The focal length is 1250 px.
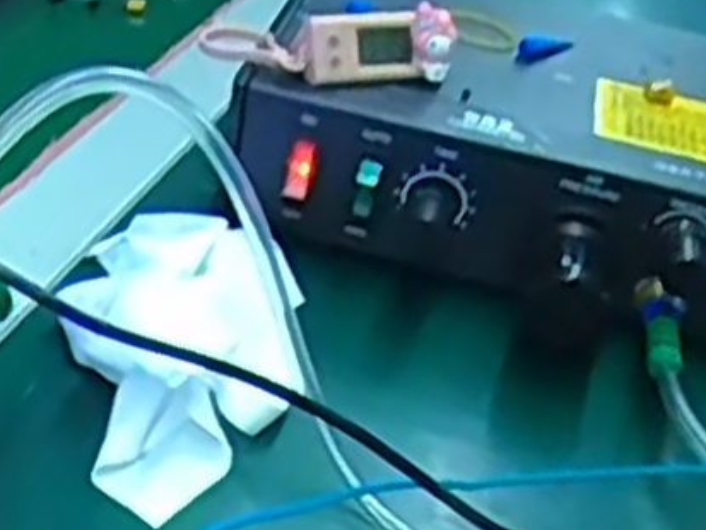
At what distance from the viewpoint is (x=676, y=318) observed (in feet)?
1.356

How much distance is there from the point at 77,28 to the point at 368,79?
0.929ft

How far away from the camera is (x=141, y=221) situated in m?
0.427

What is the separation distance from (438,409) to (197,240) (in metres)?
0.094

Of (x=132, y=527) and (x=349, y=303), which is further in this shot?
(x=349, y=303)

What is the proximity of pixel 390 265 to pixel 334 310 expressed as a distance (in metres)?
0.027

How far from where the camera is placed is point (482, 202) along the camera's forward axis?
1.376ft

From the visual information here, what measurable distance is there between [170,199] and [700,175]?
0.177 metres

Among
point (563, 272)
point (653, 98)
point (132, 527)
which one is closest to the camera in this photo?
point (132, 527)

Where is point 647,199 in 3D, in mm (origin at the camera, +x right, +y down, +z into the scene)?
(95, -21, 410)

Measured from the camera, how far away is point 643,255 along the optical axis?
1.370 ft

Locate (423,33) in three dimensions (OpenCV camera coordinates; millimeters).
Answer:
(24, -81, 435)

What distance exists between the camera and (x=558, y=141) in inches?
16.34

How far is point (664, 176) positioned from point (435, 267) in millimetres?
81

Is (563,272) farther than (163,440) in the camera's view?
Yes

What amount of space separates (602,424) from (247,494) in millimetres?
120

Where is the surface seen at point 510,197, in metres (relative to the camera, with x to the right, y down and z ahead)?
(0.052, -0.022, 0.417)

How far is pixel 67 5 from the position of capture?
2.134 ft

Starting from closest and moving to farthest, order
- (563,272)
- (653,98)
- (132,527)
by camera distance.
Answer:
(132,527), (563,272), (653,98)

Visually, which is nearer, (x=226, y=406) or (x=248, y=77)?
(x=226, y=406)

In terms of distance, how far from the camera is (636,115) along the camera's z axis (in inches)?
17.35

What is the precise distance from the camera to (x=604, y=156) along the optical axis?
41.2 centimetres

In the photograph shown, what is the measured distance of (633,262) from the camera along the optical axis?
41.9 centimetres
